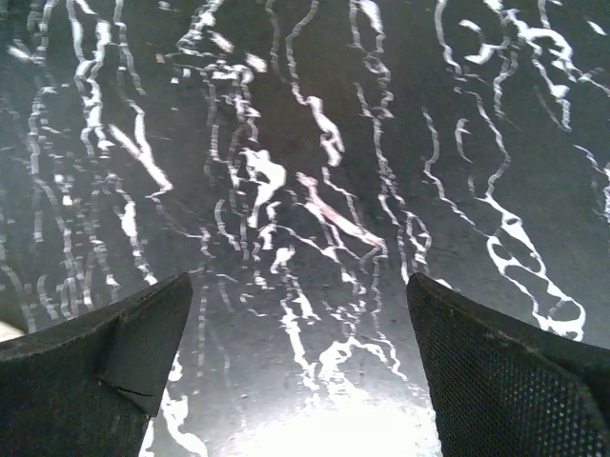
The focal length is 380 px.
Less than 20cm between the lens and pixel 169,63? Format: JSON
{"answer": false}
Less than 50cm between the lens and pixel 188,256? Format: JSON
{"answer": true}
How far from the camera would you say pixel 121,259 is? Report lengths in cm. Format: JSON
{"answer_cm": 30.9}
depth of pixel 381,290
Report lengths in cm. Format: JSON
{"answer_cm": 25.1}
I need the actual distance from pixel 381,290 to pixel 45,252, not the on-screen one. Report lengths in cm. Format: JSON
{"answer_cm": 29.7}
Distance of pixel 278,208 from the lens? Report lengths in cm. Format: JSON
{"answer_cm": 27.1}
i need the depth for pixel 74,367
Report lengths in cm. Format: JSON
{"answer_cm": 7.3}
